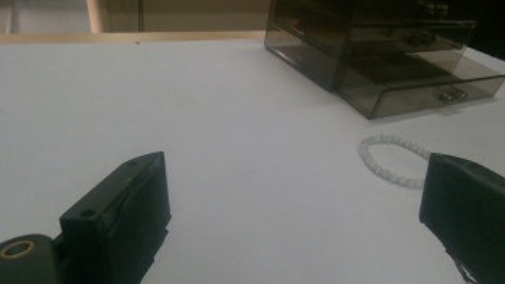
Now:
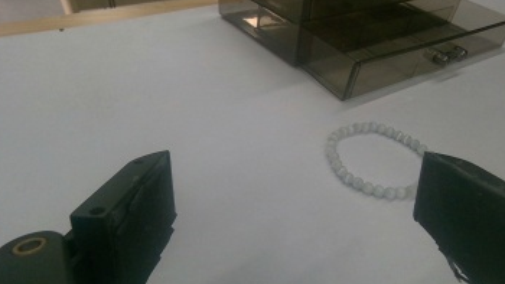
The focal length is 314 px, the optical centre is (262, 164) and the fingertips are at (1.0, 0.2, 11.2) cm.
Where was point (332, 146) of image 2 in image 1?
[365, 148]
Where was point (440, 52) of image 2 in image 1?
[446, 93]
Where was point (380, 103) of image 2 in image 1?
[398, 124]
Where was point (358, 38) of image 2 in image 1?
[380, 76]
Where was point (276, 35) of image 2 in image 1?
[315, 66]
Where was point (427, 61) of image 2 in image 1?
[435, 98]
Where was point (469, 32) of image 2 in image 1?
[469, 80]
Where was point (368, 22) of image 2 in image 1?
[389, 64]
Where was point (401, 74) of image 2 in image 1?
[414, 106]
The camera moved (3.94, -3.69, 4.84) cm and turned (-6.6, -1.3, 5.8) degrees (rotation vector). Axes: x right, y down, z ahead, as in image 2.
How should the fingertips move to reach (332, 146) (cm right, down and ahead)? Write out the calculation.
In image 1: (365, 148)
Lens distortion: small
Without the rotation = (365, 148) rotated by (6.6, 1.3, -5.8) degrees = (370, 100)
Disparity in y = 100 - 146 = -46 px
Pixels from centre = 100 - 164 = -64 px
Depth = (focal length · move down - pixels from centre · move ahead) / disparity = (314 · (-3.69) - (-64) · 4.84) / (-46) = (-1158.66 - (-309.76)) / (-46) = -848.9 / (-46) = 18.5 cm
Right of the camera = (x - centre x) · depth / focal length = (332 - 262) · 18.5 / 314 = 4.1 cm
Down from the camera = (y - centre y) · depth / focal length = (146 - 164) · 18.5 / 314 = -1.1 cm
Offset = (right, down, depth) - fingertips = (4.1, -1.1, 18.5) - (1.0, 0.2, 11.2) = (3.1, -1.3, 7.3) cm
Between the fingers? no
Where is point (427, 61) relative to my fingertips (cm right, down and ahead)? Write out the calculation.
In image 1: (435, 98)
Lens distortion: small
Without the rotation = (435, 98) rotated by (6.6, 1.3, -5.8) degrees = (441, 39)
Disparity in y = 39 - 61 = -22 px
Pixels from centre = 39 - 164 = -125 px
Depth = (focal length · move down - pixels from centre · move ahead) / disparity = (314 · (-3.69) - (-125) · 4.84) / (-22) = (-1158.66 - (-605)) / (-22) = -553.66 / (-22) = 25.2 cm
Right of the camera ≈ 13.4 cm
Down from the camera ≈ -8.4 cm
Offset = (right, down, depth) - fingertips = (13.4, -8.4, 25.2) - (1.0, 0.2, 11.2) = (12.4, -8.6, 14.0) cm
Between the fingers? no
